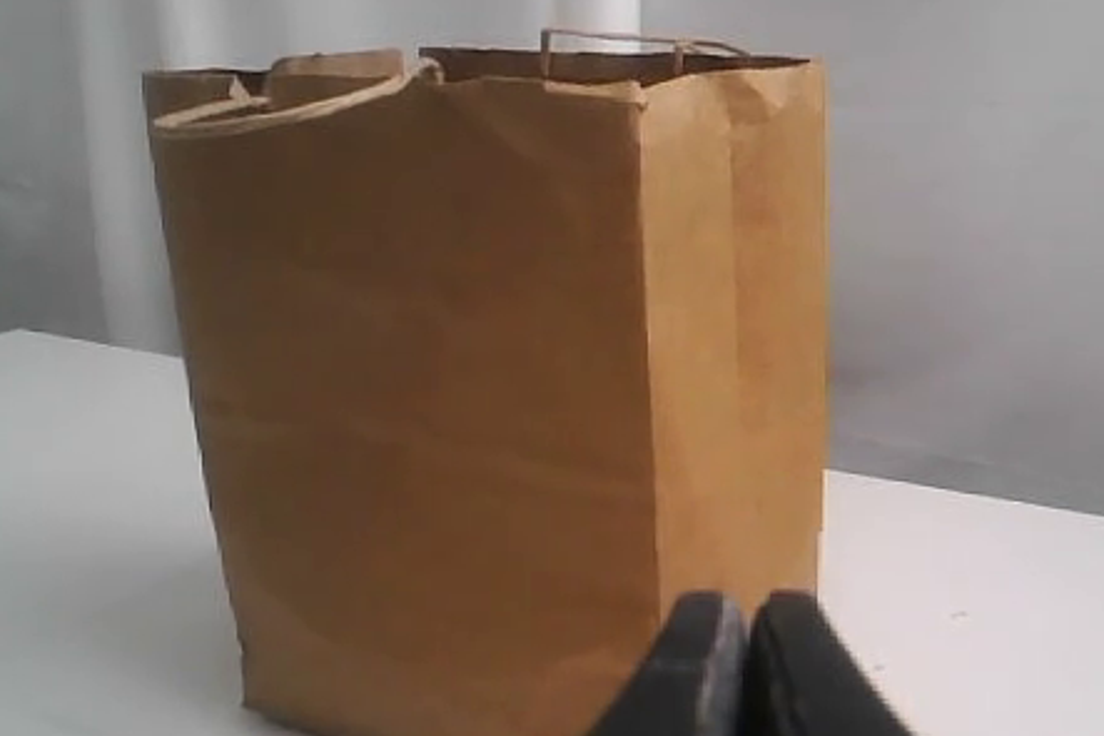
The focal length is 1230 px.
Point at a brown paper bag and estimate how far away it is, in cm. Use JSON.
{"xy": [499, 295], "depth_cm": 37.5}
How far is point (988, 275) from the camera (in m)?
0.790
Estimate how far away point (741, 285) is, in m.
0.416
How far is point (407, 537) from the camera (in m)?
0.442
